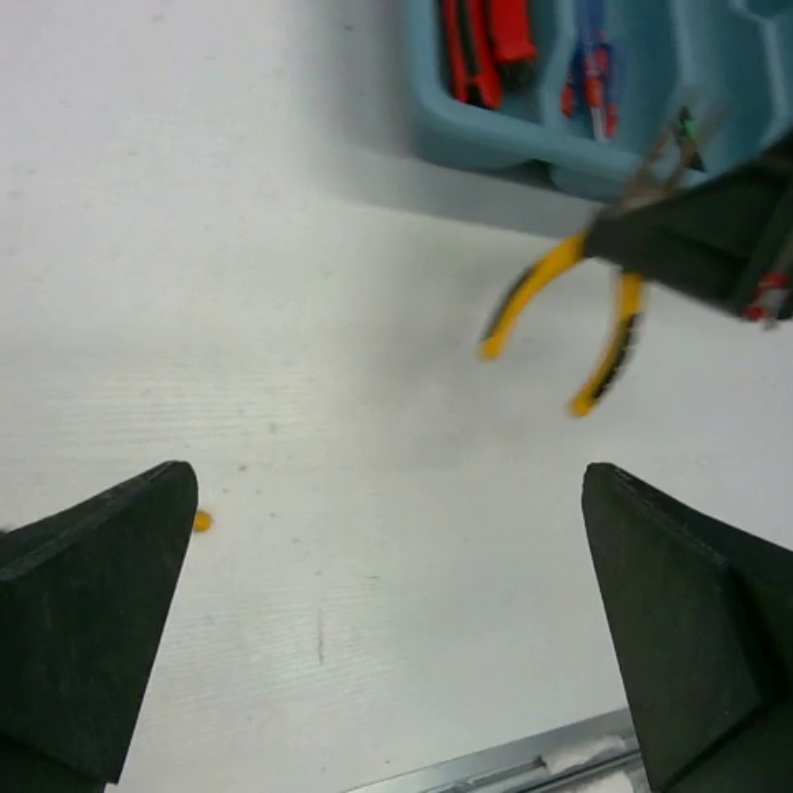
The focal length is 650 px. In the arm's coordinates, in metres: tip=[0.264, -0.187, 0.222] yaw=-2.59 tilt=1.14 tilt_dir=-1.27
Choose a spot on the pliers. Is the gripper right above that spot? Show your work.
Pliers: at (645, 190)
Spot straight below the gripper: (206, 507)
Offset right in the image ≈ 0.178 m
Offset up in the image ≈ 0.154 m
Image right, in the arm's axes = (cos(yaw), sin(yaw)) = (cos(-2.59), sin(-2.59)) = (-0.852, -0.524)
Image up, in the arm's axes = (-sin(yaw), cos(yaw)) = (0.524, -0.852)
Move = offset right × image right + offset up × image up = 0.178 × (-0.852, -0.524) + 0.154 × (0.524, -0.852) = (-0.071, -0.224) m
New position = tip + move = (0.264, -0.187) + (-0.071, -0.224) = (0.193, -0.411) m
Length of the move = √((-0.071)² + (-0.224)²) = 0.235 m
Lined up (within 0.02 m)? 0.235 ≥ 0.02, so no
